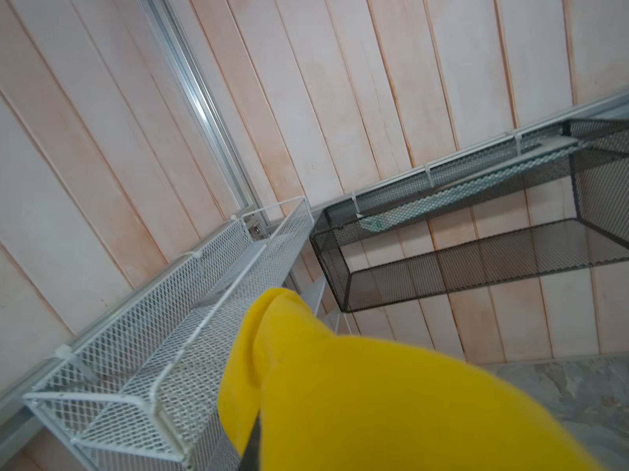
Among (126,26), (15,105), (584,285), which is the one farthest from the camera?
(584,285)

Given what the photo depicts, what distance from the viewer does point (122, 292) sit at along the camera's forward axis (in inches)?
10.78

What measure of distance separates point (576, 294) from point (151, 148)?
2.285ft

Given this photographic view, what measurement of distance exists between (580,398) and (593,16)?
48.5 centimetres

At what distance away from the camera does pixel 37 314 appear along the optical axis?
0.677 feet

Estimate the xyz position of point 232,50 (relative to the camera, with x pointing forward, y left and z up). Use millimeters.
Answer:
(422, 134, 279)

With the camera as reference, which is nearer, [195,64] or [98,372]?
[98,372]

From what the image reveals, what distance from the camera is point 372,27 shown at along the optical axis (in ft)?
1.27

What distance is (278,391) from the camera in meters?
0.07

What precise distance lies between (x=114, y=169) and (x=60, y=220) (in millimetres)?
86

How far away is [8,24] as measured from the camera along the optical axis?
0.24m

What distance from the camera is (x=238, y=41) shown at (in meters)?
0.41

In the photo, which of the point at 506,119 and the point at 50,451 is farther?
the point at 506,119

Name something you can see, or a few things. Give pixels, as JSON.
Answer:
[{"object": "cloth", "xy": [350, 391]}]

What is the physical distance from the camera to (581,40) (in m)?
0.36

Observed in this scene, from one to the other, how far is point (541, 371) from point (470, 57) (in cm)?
48.8

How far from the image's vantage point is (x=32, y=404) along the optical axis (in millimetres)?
157

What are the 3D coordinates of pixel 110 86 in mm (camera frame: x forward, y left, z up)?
(321, 262, 179)
